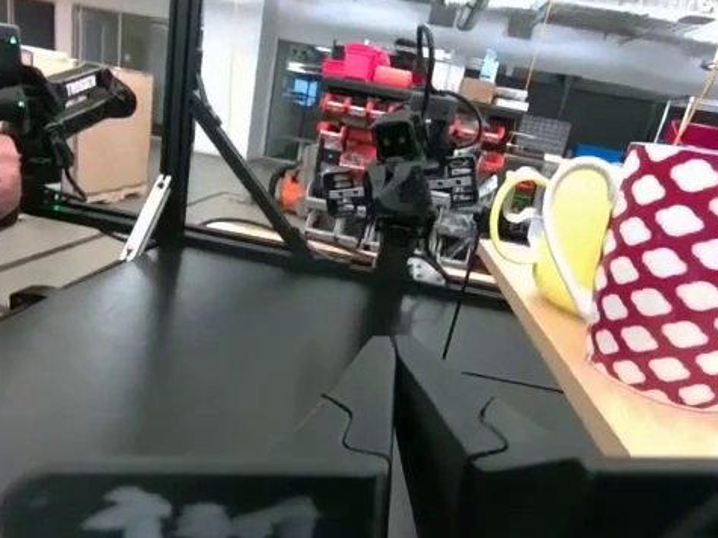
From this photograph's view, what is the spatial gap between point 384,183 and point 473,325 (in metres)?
0.26

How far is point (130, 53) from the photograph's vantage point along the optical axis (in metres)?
4.25

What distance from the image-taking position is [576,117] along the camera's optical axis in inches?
153.00

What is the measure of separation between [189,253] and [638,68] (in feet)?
14.08

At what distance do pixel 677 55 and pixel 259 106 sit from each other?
135.23 inches

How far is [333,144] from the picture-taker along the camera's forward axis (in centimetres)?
270.2

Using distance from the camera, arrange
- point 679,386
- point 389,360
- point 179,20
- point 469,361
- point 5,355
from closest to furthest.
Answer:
point 389,360 → point 679,386 → point 5,355 → point 469,361 → point 179,20

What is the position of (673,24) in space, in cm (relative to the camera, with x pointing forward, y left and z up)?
(380.9, -241.6, 188.0)

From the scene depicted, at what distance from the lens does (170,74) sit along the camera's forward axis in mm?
724

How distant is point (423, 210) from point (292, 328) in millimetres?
208

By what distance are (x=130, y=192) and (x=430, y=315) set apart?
375.7 centimetres

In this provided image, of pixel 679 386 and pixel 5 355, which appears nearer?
pixel 679 386

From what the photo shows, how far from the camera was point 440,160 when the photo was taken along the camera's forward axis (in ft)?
1.91

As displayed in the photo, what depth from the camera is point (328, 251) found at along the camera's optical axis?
83.4 centimetres

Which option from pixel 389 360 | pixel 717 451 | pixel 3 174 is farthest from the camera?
pixel 3 174

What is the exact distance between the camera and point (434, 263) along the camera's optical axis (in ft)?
2.65

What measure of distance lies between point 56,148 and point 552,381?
78.8 cm

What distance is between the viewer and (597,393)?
21.9cm

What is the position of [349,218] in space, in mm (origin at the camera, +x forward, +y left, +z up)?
(623, 13, 65)

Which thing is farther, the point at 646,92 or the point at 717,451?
the point at 646,92

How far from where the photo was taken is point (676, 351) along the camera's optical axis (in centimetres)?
20.9

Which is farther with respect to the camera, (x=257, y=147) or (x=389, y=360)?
(x=257, y=147)

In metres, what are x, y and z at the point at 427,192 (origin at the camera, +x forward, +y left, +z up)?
(0.564, -0.077, 0.088)
